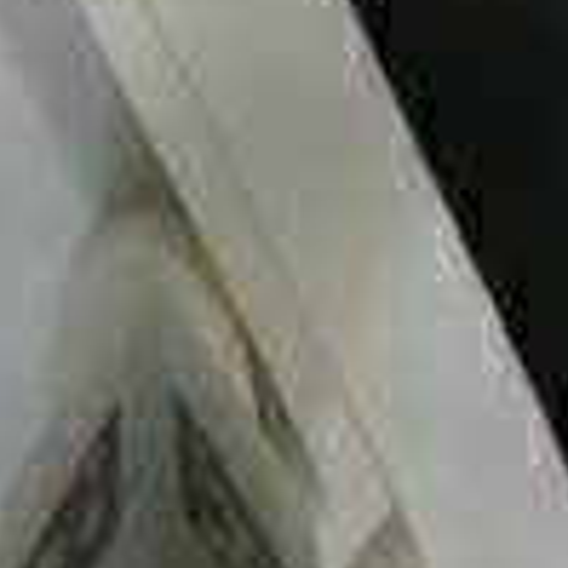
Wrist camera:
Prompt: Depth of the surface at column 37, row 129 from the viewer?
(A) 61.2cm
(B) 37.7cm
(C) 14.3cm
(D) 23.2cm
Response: (C)

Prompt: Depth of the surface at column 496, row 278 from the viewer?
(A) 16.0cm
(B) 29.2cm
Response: (A)

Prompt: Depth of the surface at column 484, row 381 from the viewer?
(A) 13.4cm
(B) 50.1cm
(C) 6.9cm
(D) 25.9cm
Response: (A)

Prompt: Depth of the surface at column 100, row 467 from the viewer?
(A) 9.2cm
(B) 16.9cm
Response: (A)

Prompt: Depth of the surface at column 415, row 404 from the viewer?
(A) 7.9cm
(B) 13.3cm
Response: (B)

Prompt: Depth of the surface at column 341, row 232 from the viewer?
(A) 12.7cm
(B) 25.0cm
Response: (A)

